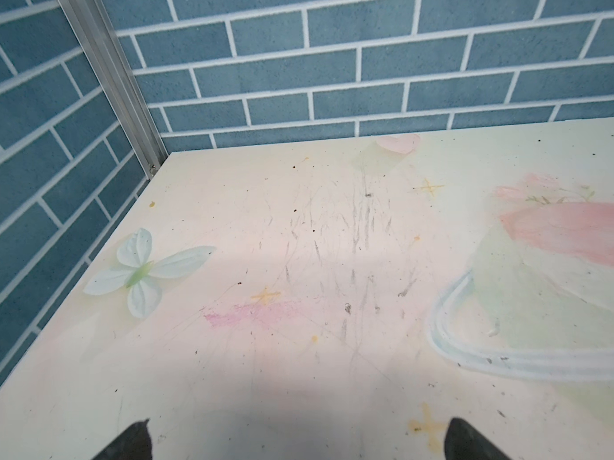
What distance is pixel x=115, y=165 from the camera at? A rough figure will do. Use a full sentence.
The estimated depth of pixel x=115, y=165 from the camera is 41 cm.

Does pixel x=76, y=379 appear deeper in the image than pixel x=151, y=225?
no

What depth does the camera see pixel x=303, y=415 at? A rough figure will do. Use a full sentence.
From the lens, pixel x=303, y=415 is about 16 cm away.

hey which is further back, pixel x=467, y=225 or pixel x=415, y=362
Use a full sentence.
From the camera's viewpoint, the farther of pixel x=467, y=225 and pixel x=415, y=362 is pixel x=467, y=225.

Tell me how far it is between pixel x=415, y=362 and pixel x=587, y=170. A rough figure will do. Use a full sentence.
The direct distance between pixel x=415, y=362 and pixel x=587, y=170 works out to 27 cm.

